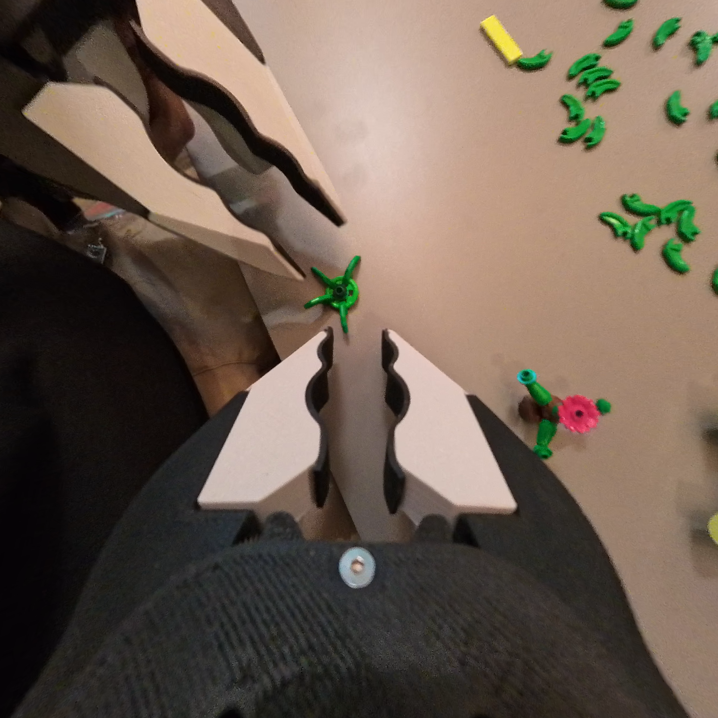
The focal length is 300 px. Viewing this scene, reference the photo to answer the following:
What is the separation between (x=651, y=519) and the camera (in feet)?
0.48

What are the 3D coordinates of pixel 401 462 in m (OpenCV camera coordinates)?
(0.010, 0.025, 0.072)

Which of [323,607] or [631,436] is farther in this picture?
[631,436]

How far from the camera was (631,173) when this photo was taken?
16.5 centimetres

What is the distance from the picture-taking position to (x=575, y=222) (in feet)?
0.54

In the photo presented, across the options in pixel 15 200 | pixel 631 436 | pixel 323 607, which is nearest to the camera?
pixel 323 607

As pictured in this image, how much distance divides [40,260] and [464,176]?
0.24 metres

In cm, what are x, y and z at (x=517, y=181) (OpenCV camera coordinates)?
(9.0, -10.1, 17.1)

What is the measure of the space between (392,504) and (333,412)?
0.09m

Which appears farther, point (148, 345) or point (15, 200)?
point (15, 200)

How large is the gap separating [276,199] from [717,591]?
302 mm

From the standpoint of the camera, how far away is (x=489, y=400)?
160mm

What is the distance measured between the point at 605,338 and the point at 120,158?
0.23 metres

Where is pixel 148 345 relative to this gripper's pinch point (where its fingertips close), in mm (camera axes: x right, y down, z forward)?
(-126, 6, 28)

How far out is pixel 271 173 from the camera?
0.19m

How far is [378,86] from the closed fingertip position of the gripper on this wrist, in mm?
157

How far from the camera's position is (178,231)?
0.12 metres

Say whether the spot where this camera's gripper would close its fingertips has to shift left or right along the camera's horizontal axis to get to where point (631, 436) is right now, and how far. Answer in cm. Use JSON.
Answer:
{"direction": "right", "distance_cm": 13.7}

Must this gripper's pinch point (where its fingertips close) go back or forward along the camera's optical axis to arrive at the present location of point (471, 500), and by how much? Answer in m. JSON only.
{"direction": "back", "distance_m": 0.089}

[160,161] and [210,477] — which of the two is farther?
[160,161]

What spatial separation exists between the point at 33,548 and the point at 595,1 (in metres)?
0.40

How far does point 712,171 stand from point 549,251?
94 mm

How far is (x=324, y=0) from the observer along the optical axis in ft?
0.64

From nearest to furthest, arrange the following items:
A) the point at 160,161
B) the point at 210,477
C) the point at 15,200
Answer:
1. the point at 210,477
2. the point at 160,161
3. the point at 15,200

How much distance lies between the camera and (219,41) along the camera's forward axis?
110mm

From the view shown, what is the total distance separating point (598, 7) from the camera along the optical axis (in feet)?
0.58

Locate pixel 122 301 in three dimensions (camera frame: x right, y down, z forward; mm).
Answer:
(-147, -36, 187)
